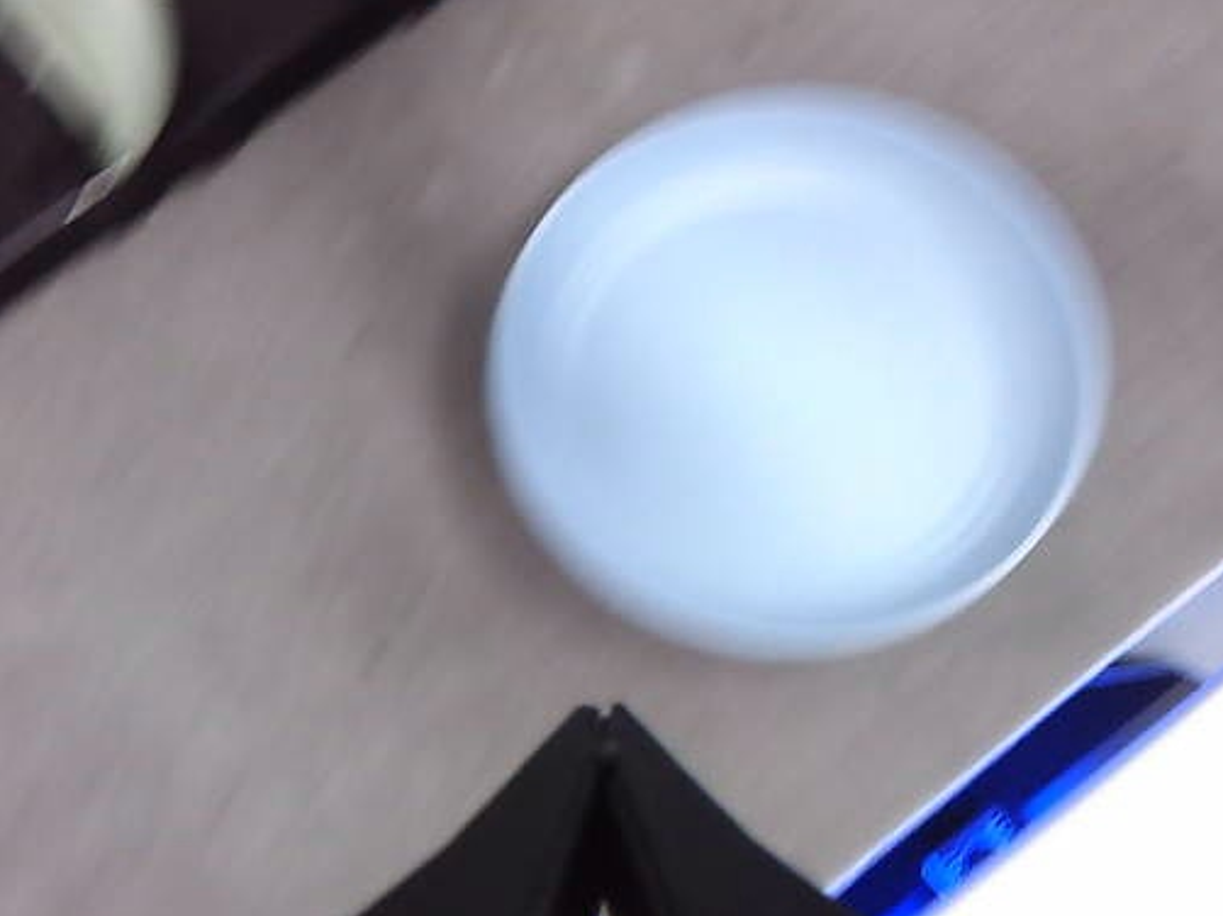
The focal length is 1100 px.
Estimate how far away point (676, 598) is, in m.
0.361
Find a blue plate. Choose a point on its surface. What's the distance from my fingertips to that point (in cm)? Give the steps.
Where the fingertips would meet: at (600, 742), depth ≈ 13.3 cm
Blue plate: at (797, 369), depth ≈ 38.7 cm
Ahead = object depth - fingertip depth = 38.7 - 13.3 = 25.4 cm
Right of the fingertips ≈ 6.9 cm
Down from the fingertips ≈ -7.9 cm
Straight-line distance = √(ahead² + right² + down²) = √(25.4² + 6.9² + (-7.9)²) = 27.5 cm
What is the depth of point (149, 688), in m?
0.389
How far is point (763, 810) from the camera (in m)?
0.357
